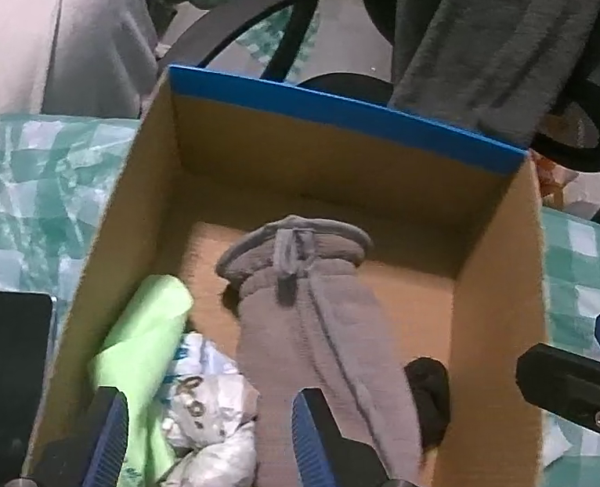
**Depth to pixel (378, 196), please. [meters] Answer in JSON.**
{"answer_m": 0.336}

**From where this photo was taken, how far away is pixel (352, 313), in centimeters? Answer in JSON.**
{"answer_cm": 26.0}

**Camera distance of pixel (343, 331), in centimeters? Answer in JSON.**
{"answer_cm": 25.4}

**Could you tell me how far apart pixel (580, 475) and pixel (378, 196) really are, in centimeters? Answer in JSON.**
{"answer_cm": 27.5}

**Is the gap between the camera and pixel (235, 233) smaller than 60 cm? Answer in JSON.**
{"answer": true}

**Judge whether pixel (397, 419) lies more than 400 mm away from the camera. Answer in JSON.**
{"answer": false}

